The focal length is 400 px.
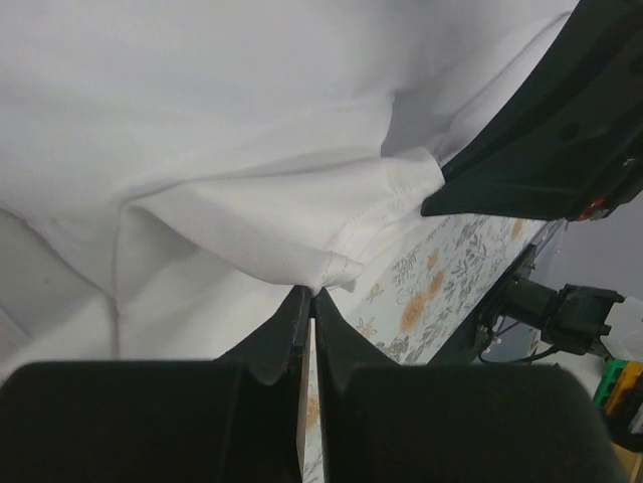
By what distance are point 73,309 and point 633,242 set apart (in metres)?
0.870

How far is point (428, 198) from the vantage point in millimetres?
220

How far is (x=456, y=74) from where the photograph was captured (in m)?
0.288

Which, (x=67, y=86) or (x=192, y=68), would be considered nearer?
(x=67, y=86)

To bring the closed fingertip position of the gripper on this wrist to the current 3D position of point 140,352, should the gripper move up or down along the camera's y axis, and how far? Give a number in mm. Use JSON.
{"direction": "down", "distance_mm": 29}

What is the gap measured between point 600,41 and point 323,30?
0.399 feet

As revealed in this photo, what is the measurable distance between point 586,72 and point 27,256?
236 mm

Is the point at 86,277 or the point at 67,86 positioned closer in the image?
the point at 67,86

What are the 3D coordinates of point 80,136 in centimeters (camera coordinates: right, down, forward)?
(-7.7, -3.6, 12.9)

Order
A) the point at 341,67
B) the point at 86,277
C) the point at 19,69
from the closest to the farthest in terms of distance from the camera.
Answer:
1. the point at 19,69
2. the point at 86,277
3. the point at 341,67

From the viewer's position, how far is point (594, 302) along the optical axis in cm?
50.1

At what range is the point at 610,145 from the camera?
0.173 m

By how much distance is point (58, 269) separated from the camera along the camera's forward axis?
138 mm

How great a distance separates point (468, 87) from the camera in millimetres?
306

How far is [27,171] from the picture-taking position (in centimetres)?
12.2

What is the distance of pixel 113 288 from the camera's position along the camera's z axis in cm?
15.4

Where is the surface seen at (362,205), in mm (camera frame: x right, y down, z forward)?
(25, -20, 201)

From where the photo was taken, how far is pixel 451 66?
0.912ft

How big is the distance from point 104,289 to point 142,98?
0.240ft

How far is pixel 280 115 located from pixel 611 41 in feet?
0.482

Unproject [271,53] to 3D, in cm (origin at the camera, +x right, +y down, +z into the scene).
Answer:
(-1.8, -8.3, 17.0)

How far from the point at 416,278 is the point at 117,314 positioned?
0.260m

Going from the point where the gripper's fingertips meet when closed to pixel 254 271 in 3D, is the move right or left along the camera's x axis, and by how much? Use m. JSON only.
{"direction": "left", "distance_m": 0.021}

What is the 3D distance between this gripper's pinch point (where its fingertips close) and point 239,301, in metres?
0.067

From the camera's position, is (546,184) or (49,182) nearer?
(49,182)

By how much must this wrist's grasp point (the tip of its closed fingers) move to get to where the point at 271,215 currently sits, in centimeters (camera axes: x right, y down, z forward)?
(-1.7, -3.1, 2.2)

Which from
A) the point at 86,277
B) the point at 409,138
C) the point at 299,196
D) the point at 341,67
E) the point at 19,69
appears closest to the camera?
the point at 19,69
